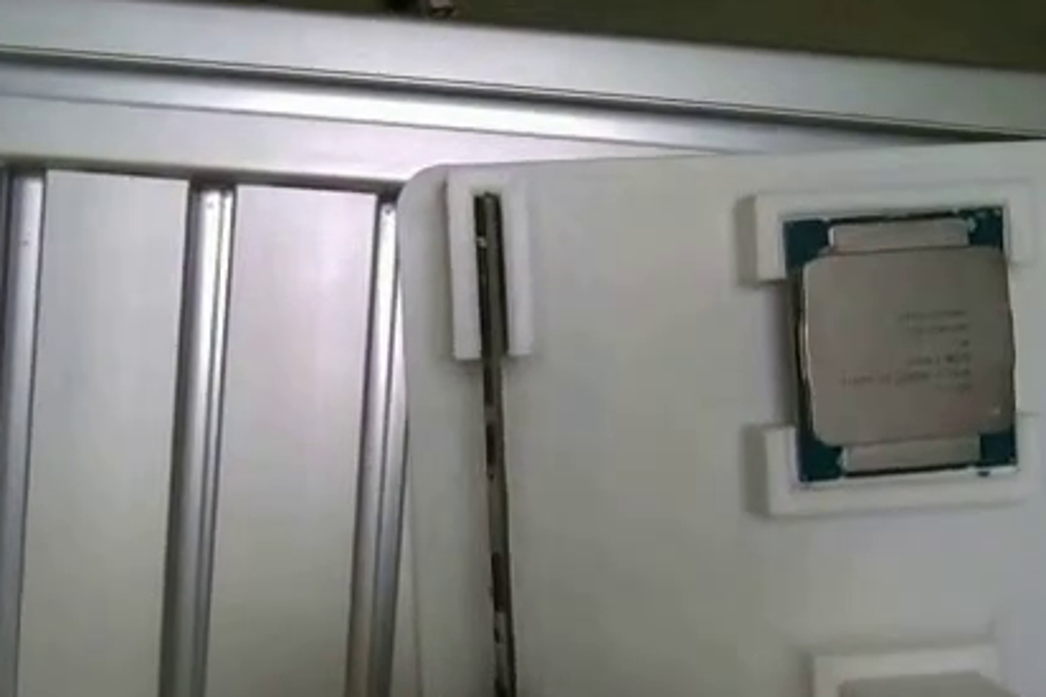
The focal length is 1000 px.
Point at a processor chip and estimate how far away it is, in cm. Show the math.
Pixel: (900, 297)
Edge pixels: (895, 216), (910, 471)
Size in pixels = sqrt((910 - 895)^2 + (471 - 216)^2) = 255 px
Physical size ≈ 5.1 cm
Distance from the camera = focal length * physical size / size in pixels = 1000 * 5.1 / 255 = 20.0 cm
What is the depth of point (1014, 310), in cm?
19.7
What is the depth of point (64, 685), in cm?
21.0
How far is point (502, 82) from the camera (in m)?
0.213
